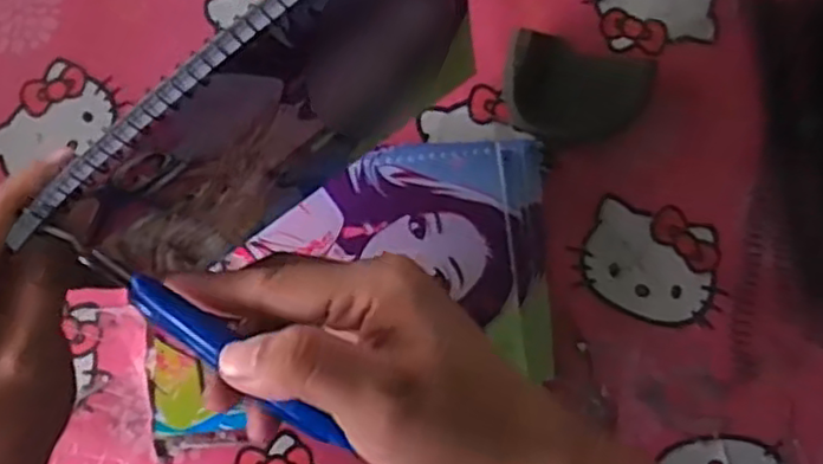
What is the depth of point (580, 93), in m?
0.480
